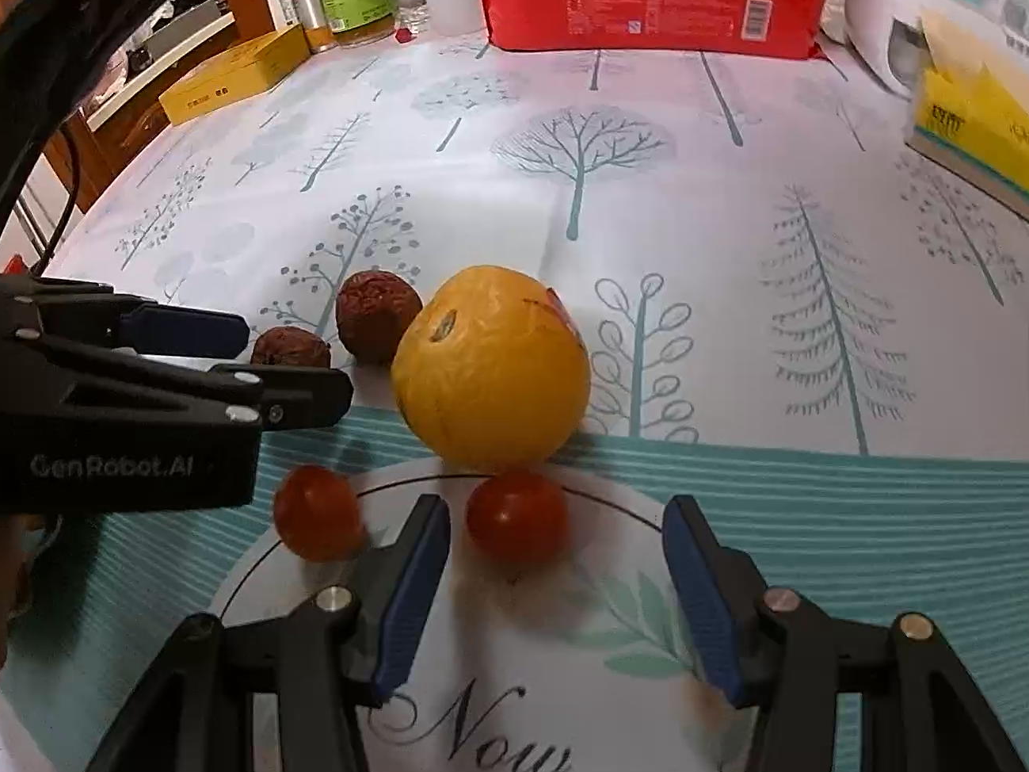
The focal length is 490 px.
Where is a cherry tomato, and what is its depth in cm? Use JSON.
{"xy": [314, 506], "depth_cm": 11.9}
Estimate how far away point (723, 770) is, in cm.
9.3
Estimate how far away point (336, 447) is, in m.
0.154
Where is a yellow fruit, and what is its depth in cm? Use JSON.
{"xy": [489, 371], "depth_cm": 11.1}
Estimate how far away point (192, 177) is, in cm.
29.1
